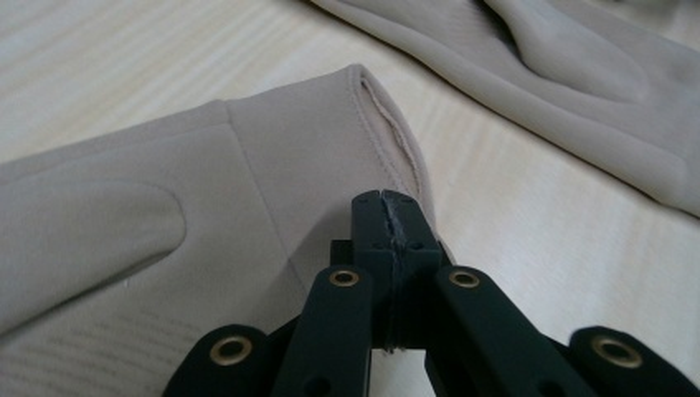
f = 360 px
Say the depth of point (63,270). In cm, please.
8.3 cm
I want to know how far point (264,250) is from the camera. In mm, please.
93 mm
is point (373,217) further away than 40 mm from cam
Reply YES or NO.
YES
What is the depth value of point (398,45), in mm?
151 mm
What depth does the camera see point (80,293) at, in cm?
8.3 cm
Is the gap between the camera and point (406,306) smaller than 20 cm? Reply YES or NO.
YES
